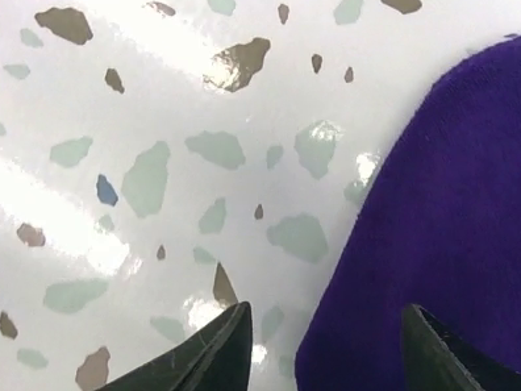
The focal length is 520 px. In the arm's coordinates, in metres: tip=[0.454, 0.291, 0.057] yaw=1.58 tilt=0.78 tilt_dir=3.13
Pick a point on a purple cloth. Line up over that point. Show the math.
Purple cloth: at (505, 223)
Going straight down, the gripper lands at: (323, 294)
Gap right in the picture ≈ 0.063 m
Gap up in the picture ≈ 0.025 m
Picture right, in the arm's axes = (cos(yaw), sin(yaw)) = (cos(1.58), sin(1.58)) = (-0.009, 1.000)
Picture up, in the arm's axes = (-sin(yaw), cos(yaw)) = (-1.000, -0.009)
Move = gap right * picture right + gap up * picture up = 0.063 * (-0.009, 1.000) + 0.025 * (-1.000, -0.009) = (-0.026, 0.063) m
Goal = tip + move = (0.454, 0.291) + (-0.026, 0.063) = (0.428, 0.354) m
Distance to move = sqrt((-0.026)^2 + 0.063^2) = 0.068 m
Lined up before the move (within 0.02 m)? 0.068 >= 0.02, so no
